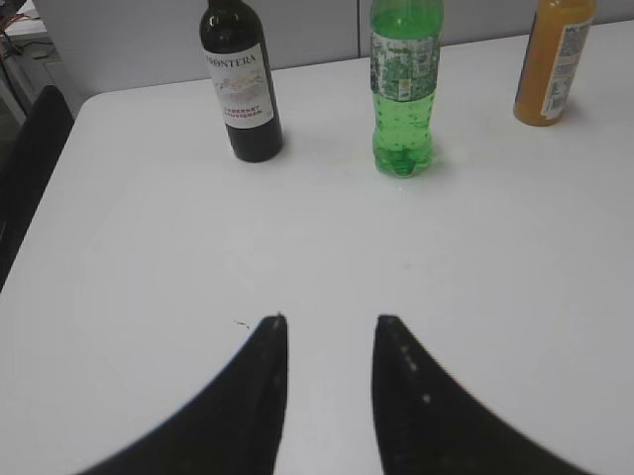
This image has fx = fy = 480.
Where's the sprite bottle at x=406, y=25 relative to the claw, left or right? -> right
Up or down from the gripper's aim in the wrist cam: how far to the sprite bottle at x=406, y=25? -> 8.5 cm up
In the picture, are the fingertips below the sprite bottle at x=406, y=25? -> yes
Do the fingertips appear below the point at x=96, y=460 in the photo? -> no
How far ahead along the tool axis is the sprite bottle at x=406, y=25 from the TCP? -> 33.6 cm
